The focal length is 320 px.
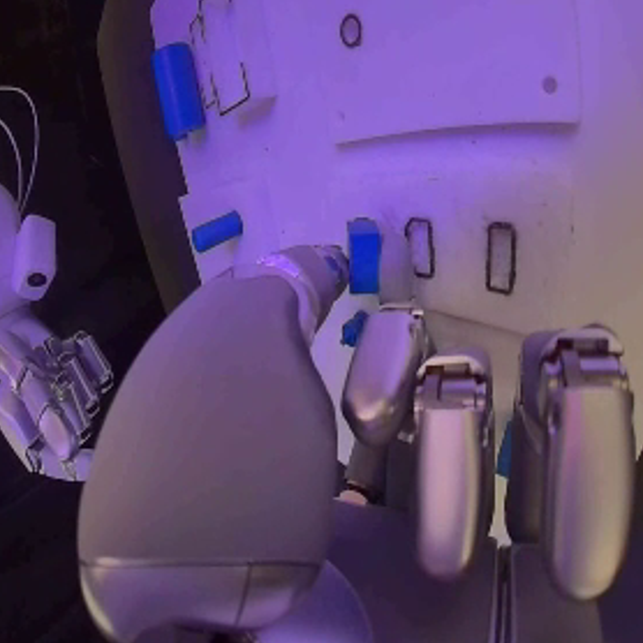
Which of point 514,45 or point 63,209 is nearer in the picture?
point 514,45

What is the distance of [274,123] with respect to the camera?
17.3 cm

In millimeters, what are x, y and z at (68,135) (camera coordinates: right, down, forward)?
(-702, -409, 644)

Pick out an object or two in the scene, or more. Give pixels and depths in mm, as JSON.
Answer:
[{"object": "white task board", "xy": [466, 21], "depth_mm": 83}]

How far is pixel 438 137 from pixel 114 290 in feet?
3.23

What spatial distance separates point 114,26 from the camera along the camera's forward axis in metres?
0.31

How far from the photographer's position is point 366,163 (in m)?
0.14

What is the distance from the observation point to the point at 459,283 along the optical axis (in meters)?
0.13

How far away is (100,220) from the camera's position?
2.468 ft

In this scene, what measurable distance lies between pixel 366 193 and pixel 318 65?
0.06 meters

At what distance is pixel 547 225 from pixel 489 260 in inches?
1.02

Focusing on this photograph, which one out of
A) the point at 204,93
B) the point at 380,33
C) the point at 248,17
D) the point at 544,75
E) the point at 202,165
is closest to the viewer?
the point at 544,75

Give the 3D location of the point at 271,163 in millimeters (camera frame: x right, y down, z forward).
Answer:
(-32, -80, 186)

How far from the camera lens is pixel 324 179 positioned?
16.2cm

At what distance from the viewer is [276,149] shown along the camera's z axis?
0.18 m

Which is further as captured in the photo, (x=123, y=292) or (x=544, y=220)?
(x=123, y=292)

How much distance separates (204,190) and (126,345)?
83.1cm

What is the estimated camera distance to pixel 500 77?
0.08 metres
